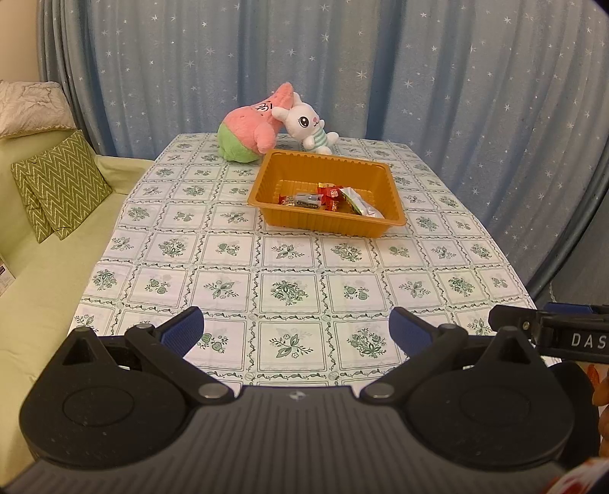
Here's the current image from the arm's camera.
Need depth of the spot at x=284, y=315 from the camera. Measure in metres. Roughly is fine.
It's roughly 0.38 metres from the lens.

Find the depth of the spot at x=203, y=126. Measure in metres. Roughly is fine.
Estimated at 1.03 metres.

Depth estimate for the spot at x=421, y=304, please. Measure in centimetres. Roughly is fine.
Around 40 centimetres.

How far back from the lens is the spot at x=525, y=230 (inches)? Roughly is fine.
Maybe 41 inches.

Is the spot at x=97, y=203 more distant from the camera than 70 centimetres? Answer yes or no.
Yes

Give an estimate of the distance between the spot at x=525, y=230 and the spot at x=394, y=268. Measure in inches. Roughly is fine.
The distance is about 43 inches.

